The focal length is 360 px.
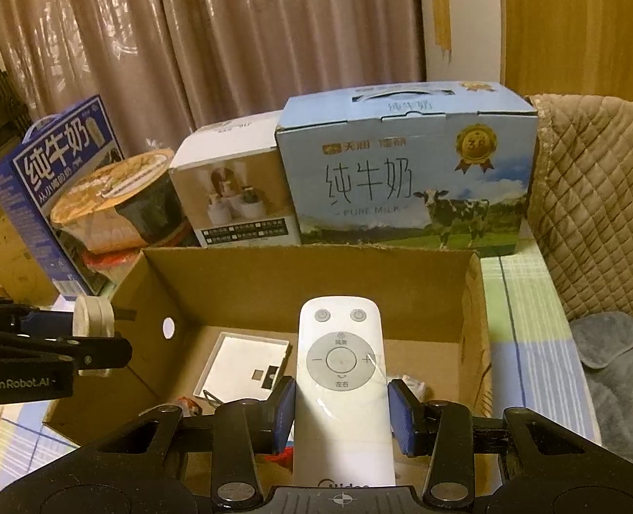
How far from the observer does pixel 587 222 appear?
1.432ft

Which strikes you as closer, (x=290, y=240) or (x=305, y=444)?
(x=305, y=444)

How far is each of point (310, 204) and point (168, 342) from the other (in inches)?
8.92

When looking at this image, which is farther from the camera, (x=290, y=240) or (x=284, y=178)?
(x=290, y=240)

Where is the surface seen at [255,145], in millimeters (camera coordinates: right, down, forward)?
(-65, -118, 369)

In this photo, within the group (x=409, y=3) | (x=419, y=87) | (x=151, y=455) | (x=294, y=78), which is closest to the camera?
(x=151, y=455)

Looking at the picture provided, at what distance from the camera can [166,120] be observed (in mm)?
1351

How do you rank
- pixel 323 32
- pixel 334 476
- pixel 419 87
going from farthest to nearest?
pixel 323 32, pixel 419 87, pixel 334 476

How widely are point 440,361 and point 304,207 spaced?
217 millimetres

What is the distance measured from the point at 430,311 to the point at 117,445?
299mm

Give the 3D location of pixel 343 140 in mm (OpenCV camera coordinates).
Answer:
(25, -114, 343)

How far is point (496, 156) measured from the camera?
0.339 m

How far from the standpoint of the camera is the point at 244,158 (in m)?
0.366

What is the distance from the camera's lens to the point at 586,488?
0.042 metres

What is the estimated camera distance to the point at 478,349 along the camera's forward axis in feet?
0.708

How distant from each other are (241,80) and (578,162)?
45.77 inches

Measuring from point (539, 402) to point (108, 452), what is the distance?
0.352 meters

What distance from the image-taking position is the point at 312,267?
1.050 ft

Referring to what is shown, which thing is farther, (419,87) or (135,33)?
(135,33)

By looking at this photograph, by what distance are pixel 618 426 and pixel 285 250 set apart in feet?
2.009

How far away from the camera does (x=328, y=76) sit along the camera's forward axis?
1.182m

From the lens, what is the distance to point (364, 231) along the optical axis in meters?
0.414

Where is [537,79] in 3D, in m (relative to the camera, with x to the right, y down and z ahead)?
(0.297, -0.259, 0.394)
